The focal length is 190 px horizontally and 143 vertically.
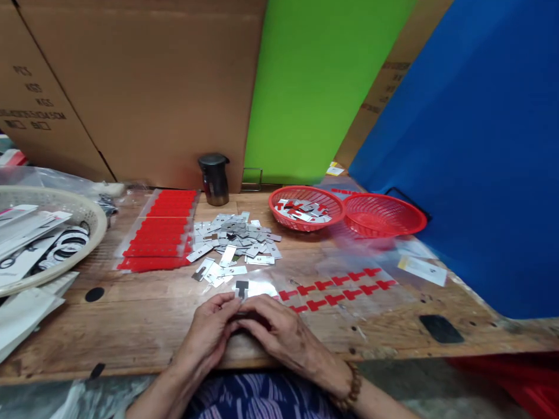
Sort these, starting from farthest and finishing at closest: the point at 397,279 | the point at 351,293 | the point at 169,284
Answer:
the point at 397,279, the point at 351,293, the point at 169,284

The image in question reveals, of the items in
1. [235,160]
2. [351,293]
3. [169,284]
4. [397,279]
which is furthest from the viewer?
[235,160]

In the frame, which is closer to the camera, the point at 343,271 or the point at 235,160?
the point at 343,271

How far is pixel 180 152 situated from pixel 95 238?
355mm

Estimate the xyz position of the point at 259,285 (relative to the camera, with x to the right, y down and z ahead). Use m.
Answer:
(-0.042, 0.202, 0.373)

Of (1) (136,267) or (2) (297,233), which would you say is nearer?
(1) (136,267)

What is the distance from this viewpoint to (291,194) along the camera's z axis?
0.587 m

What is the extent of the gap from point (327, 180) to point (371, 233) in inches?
13.98

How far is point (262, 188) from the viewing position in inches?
25.89

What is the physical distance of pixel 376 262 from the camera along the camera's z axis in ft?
1.589

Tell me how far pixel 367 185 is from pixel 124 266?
76.9cm

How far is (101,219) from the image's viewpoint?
1.091ft

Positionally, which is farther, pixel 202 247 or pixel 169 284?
pixel 202 247

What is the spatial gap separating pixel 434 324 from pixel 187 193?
67.5cm

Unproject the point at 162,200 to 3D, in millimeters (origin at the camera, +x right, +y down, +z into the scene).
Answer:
(-365, -38, 516)

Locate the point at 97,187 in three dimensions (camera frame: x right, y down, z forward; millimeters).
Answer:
(-580, -97, 474)

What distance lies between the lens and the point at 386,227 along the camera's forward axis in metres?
0.581

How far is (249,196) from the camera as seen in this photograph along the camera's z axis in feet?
2.005

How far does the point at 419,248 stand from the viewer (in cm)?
54.8

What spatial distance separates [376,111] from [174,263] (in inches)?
33.18

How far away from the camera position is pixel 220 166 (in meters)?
0.462

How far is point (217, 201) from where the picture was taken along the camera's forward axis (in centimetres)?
54.2

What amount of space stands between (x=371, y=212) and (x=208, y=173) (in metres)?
0.477
